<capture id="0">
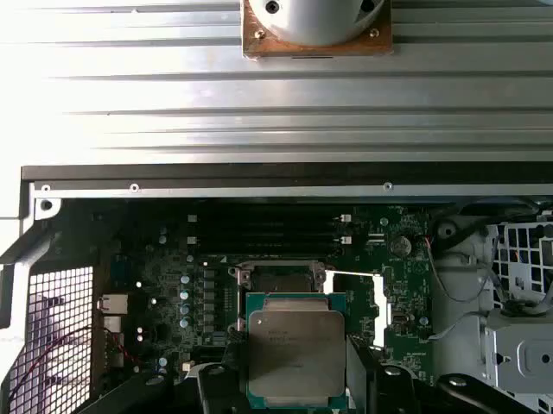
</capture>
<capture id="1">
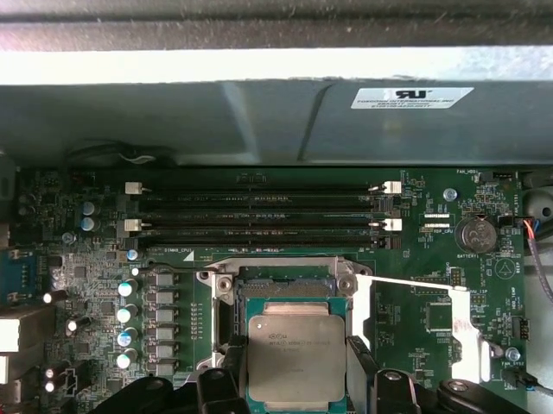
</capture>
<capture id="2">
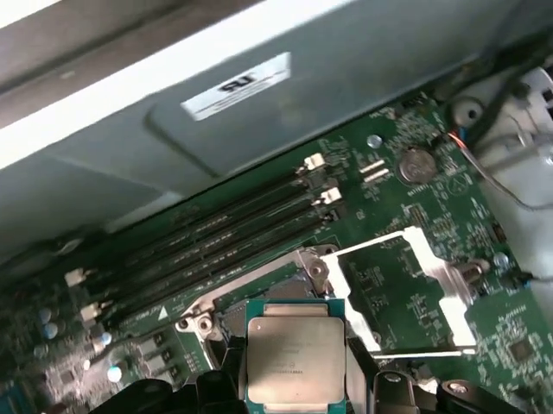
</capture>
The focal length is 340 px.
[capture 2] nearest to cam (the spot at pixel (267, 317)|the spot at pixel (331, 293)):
spot at pixel (267, 317)
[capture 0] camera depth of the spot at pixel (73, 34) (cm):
37.4
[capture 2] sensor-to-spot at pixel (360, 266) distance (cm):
19.8
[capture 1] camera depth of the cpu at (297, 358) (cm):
14.4
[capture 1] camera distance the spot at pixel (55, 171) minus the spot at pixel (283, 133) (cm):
7.2
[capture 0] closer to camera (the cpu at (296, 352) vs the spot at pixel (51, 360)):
cpu at (296, 352)
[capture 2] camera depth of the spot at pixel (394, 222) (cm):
19.9
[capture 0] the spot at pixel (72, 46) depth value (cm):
37.3
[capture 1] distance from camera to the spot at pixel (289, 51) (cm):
5.5
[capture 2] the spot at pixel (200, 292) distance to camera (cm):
19.7
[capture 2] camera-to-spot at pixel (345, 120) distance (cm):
19.7
